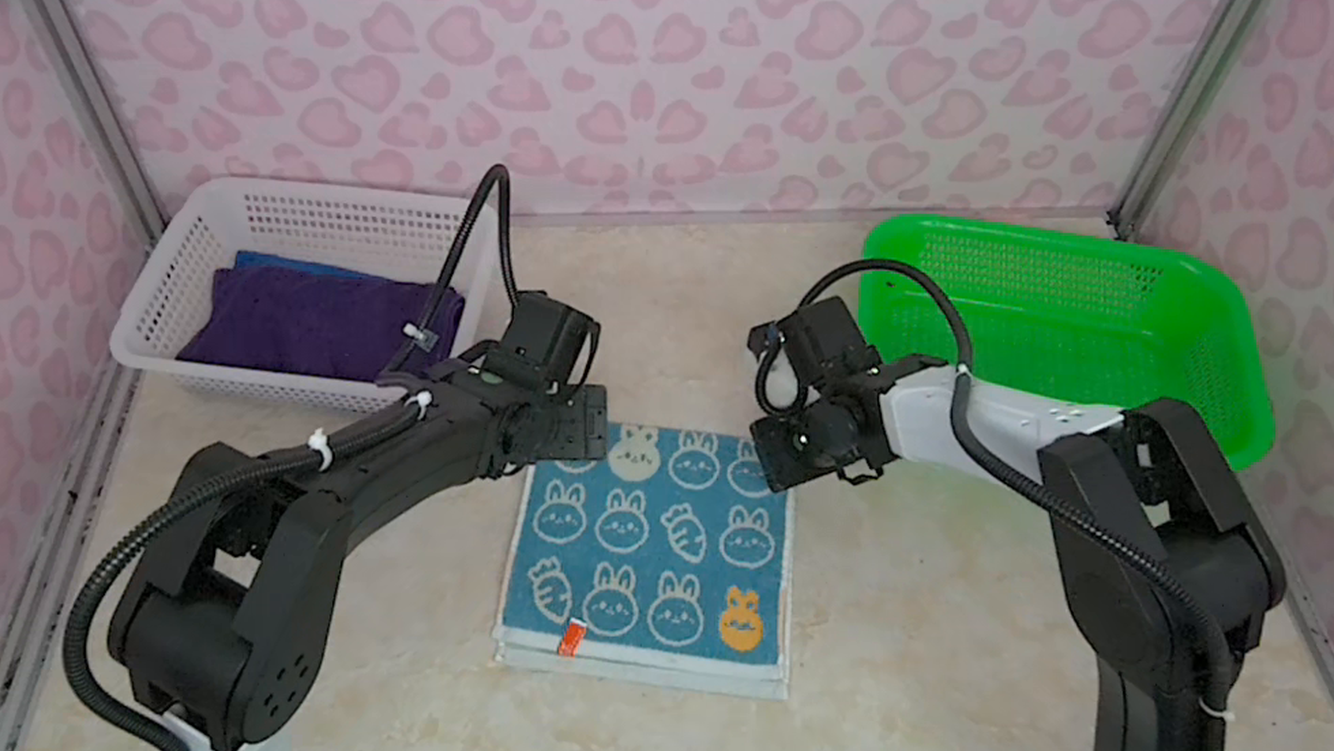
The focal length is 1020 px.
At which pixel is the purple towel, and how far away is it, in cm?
(262, 319), 108.4 cm
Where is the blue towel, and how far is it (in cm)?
(244, 258), 116.8 cm
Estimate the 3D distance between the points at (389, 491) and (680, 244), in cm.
69.7
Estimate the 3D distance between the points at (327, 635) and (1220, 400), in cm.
89.2
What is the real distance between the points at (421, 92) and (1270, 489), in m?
0.973
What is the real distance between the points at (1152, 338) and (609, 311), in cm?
58.7
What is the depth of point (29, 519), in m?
1.021
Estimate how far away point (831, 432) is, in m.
0.755
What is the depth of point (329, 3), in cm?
104.1
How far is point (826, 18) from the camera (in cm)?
106.5
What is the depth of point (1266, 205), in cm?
103.8
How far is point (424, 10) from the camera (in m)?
1.051
